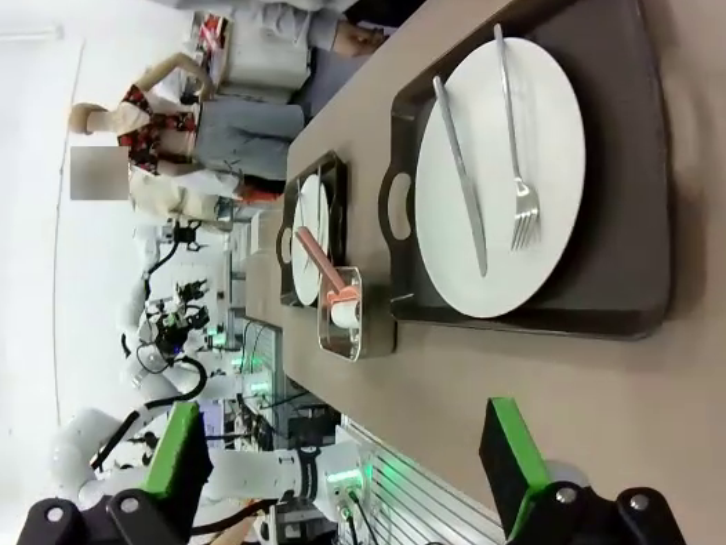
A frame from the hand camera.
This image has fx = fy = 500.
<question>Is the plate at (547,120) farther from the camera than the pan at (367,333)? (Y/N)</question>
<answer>N</answer>
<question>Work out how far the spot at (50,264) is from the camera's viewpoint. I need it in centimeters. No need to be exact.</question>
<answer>411 centimeters or so.</answer>
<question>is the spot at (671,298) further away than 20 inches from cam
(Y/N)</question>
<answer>N</answer>
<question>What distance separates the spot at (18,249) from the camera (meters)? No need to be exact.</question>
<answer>3.96 meters or so.</answer>
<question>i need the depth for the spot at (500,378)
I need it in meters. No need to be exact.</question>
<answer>It's 0.45 meters away.</answer>
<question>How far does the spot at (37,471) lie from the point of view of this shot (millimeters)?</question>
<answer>The camera is 3907 millimeters from the spot at (37,471).</answer>
